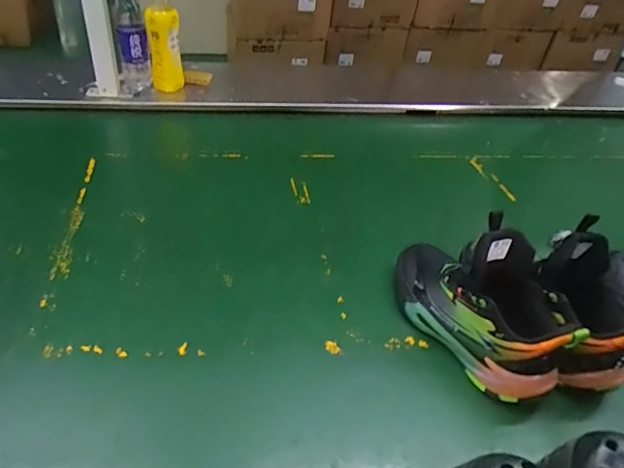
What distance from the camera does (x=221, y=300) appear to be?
0.62 metres

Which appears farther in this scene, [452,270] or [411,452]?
[452,270]

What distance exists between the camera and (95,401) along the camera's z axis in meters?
0.50

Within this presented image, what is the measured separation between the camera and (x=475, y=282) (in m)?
0.55

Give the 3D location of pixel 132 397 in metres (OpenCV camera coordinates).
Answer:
(-0.201, 0.183, 0.505)

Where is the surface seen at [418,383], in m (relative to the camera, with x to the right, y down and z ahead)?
(0.123, 0.174, 0.561)

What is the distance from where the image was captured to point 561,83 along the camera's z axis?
132.5 cm

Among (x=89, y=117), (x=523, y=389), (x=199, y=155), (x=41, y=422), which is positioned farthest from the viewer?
(x=89, y=117)

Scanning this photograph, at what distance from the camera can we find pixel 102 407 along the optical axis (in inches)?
19.43

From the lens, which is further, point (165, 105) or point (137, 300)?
point (165, 105)

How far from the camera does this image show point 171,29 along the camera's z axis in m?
0.98

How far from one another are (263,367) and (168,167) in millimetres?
451

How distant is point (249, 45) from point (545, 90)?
6.041 ft

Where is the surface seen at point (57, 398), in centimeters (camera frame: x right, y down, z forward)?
(-28.2, 18.2, 49.3)

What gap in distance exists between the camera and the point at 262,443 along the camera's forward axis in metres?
0.49

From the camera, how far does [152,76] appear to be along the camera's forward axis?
1.06 meters

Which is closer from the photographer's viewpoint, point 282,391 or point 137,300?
point 282,391

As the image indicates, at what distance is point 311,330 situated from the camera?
0.60 m

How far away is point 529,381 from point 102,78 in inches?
38.96

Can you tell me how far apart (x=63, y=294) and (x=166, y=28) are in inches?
25.65

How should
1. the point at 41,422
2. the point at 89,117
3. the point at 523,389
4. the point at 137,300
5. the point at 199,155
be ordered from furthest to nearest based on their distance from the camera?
the point at 89,117
the point at 199,155
the point at 137,300
the point at 523,389
the point at 41,422

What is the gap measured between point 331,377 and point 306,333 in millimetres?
67

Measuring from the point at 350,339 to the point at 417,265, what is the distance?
0.455 feet
